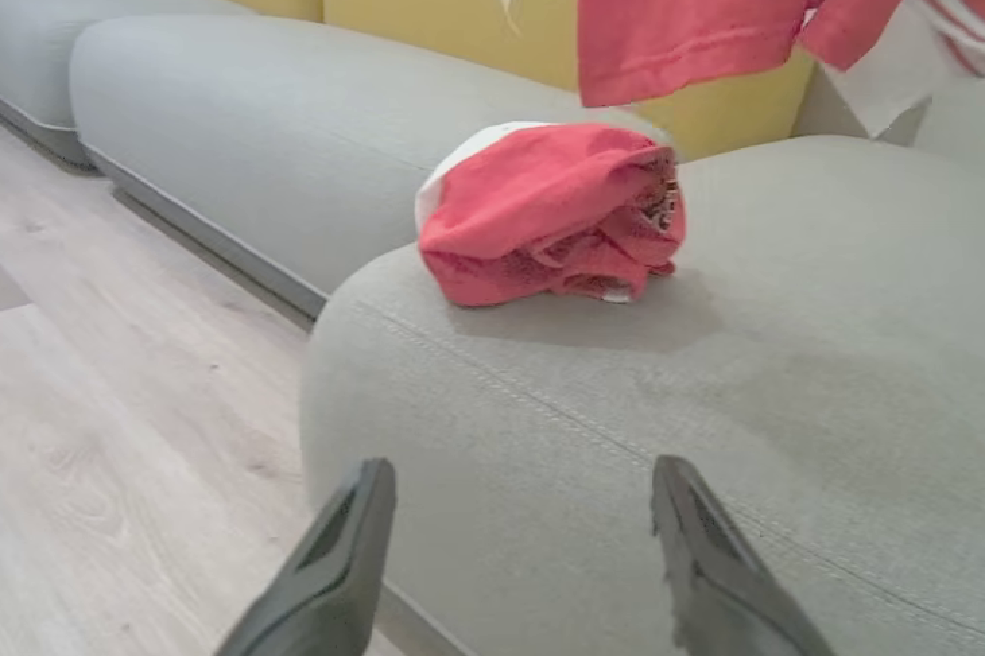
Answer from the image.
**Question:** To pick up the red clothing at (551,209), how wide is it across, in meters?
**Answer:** approx. 0.109 m

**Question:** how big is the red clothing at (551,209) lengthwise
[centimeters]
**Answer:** approx. 17.8 cm

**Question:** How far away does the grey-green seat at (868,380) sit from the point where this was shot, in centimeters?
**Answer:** approx. 40.7 cm

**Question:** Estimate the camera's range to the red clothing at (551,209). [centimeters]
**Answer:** approx. 38.8 cm

